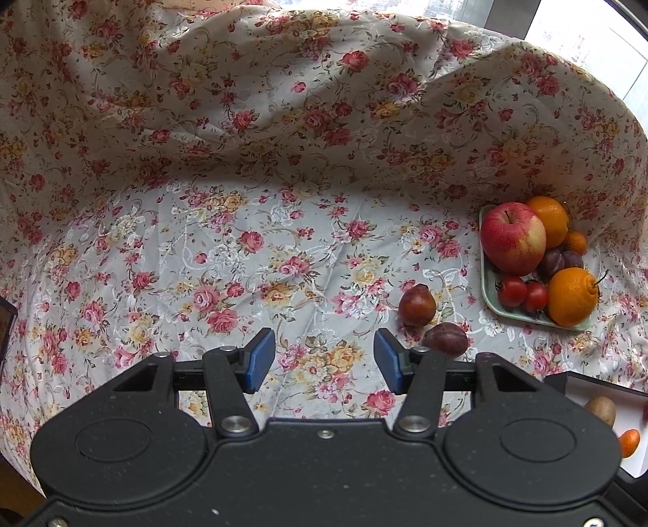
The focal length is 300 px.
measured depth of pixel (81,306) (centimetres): 26
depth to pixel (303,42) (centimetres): 24
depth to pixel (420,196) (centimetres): 35
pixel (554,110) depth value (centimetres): 22
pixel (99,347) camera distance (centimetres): 24
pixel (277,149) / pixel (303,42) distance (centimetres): 13
